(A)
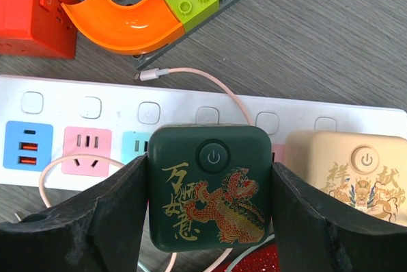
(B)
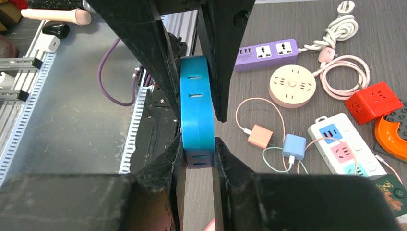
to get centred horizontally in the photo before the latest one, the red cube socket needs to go right.
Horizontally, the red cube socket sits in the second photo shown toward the right.
